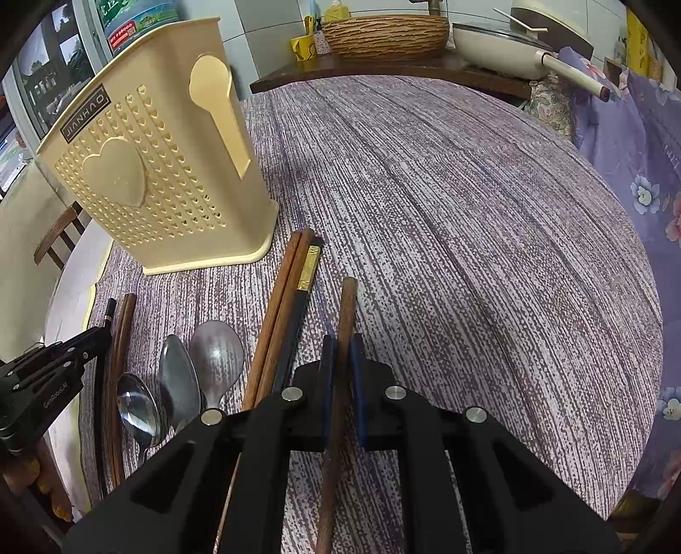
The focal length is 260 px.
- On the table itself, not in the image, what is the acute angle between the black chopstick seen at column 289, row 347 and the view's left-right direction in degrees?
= 79
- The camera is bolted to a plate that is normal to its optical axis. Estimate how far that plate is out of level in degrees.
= 35
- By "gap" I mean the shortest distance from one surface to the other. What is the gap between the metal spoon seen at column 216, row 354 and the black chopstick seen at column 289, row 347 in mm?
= 20
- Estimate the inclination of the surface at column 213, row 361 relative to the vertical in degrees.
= 64
